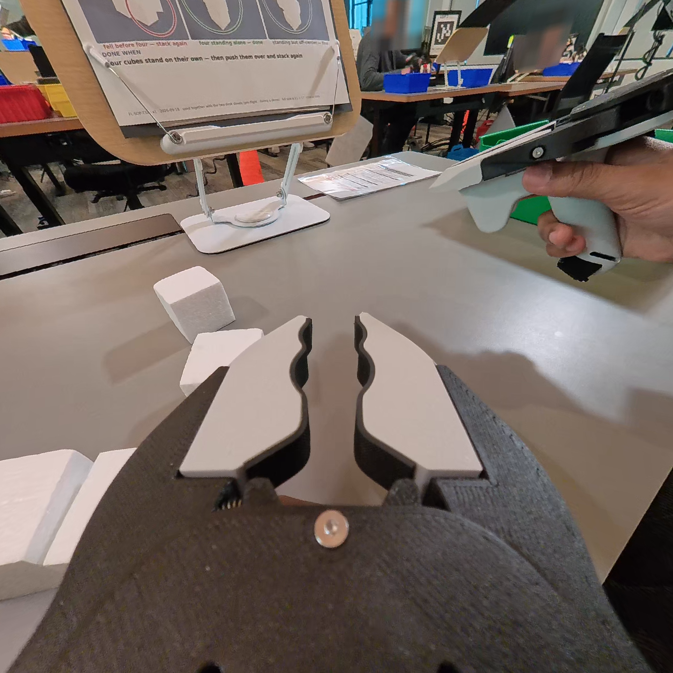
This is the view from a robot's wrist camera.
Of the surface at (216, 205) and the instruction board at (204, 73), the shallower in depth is the instruction board at (204, 73).
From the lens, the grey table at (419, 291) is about 12.8 inches away.
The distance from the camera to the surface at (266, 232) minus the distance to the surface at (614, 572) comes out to 10.4 inches.
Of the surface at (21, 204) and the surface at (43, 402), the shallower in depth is the surface at (43, 402).
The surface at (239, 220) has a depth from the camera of 18.5 inches.
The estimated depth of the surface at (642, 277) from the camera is 12.9 inches.
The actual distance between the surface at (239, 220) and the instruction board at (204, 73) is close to 7.4 inches.
